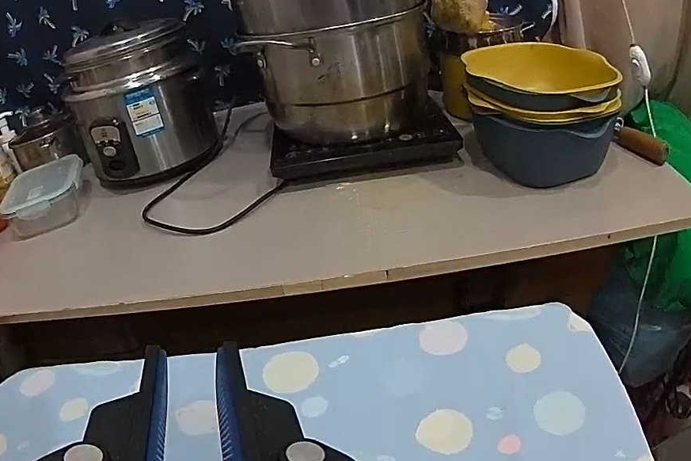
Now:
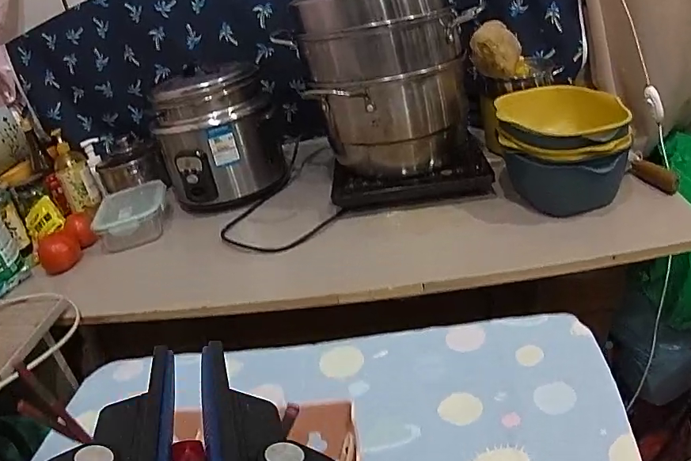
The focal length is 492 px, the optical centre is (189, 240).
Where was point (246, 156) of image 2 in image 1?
[171, 123]
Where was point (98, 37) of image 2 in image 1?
[11, 0]
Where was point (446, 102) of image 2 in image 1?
[404, 56]
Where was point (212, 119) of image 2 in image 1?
[131, 81]
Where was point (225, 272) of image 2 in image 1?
[150, 259]
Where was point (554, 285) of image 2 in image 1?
[536, 268]
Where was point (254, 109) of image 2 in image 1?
[179, 69]
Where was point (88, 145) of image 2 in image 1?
[1, 119]
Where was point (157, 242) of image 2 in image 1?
[71, 226]
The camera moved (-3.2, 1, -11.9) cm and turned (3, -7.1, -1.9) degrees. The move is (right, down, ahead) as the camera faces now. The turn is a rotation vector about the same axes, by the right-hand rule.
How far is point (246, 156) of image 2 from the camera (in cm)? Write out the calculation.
Match in image 1: (171, 123)
Lens distortion: small
Corrected for the turn = (171, 123) rotated by (-3, 7.1, 1.9) degrees = (235, 150)
Parallax in x = 235 − 246 = -11 px
Pixels from centre = 235 − 189 = 46 px
Depth = (focal length × move right − pixels from centre × move ahead) / parallax = (492 × (-3.2) − 46 × (-11.9)) / (-11) = (-1574.4 − (-547.4)) / (-11) = -1027 / (-11) = 93.4 cm
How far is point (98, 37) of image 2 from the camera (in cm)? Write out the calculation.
Match in image 1: (11, 0)
Lens distortion: too large to triangulate
Depth by eye ≈ 117.3 cm
